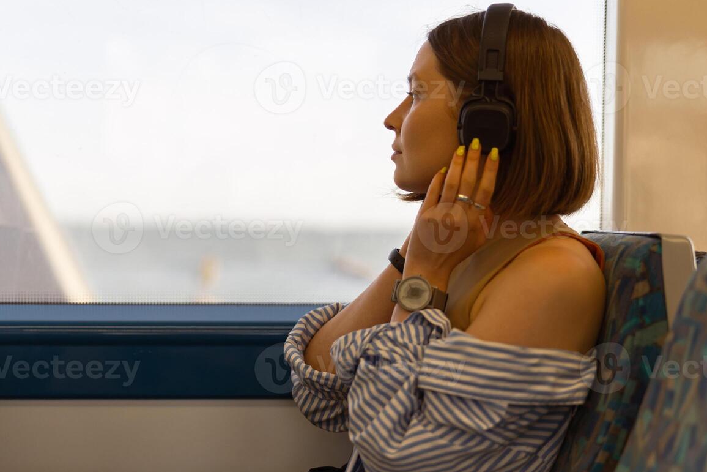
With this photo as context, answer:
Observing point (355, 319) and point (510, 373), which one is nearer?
point (510, 373)

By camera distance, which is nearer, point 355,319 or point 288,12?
point 355,319

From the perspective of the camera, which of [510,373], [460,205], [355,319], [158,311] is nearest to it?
[510,373]

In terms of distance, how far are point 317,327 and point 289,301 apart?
35cm

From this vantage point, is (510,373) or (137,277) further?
(137,277)

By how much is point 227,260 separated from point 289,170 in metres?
0.24

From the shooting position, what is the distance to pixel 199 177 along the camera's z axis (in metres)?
1.52

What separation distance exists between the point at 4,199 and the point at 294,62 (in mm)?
692

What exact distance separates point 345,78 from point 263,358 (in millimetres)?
638

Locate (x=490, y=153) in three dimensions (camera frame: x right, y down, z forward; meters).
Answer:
(0.18, -0.11, 0.96)

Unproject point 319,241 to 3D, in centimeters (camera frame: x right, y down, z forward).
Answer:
(-8, 1, 156)

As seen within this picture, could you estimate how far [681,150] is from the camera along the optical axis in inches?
60.6

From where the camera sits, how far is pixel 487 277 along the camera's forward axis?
959 mm

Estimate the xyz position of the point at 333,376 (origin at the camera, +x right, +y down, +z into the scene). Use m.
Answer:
(-0.03, 0.22, 1.09)

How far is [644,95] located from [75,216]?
1251mm

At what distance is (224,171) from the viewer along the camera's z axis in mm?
1531

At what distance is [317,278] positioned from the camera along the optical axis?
1560 millimetres

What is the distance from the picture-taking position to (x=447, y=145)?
1.04 meters

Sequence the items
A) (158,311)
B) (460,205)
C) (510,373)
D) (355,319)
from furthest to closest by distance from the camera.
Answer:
(158,311), (355,319), (460,205), (510,373)

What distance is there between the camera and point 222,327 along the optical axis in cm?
133

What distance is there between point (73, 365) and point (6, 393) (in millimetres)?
135

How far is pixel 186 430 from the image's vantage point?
135 cm

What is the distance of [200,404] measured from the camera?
1352 millimetres
